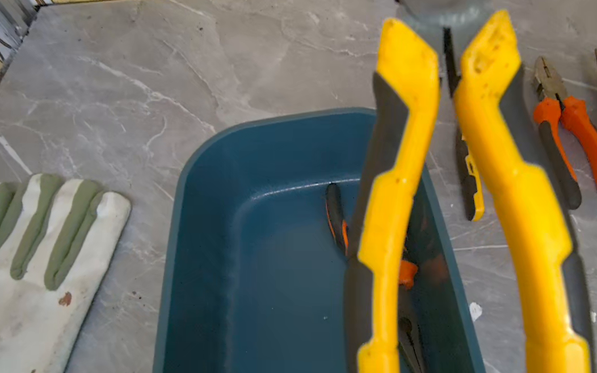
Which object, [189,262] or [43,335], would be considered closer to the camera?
[189,262]

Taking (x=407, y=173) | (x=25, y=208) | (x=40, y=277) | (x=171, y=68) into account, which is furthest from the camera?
(x=171, y=68)

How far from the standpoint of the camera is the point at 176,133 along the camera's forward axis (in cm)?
40.1

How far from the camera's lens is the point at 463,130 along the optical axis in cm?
8.1

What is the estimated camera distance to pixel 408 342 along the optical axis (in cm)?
22.8

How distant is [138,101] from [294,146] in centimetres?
20.9

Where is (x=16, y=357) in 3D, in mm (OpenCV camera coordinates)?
(-186, 111, 287)

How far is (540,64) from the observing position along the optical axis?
13.57 inches

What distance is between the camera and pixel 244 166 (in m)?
0.314

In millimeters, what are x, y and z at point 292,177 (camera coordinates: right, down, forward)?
(-2, -6, 327)

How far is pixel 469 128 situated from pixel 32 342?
0.323 m

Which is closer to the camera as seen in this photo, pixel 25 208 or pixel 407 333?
pixel 407 333

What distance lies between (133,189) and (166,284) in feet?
0.537

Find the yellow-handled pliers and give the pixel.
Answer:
(528,271)

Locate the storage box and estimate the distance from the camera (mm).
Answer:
(175, 319), 221 mm

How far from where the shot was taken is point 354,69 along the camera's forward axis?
1.350 feet

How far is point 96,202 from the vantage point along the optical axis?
35.1 cm

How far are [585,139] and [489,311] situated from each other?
17.2cm

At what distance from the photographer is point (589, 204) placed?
26.8cm
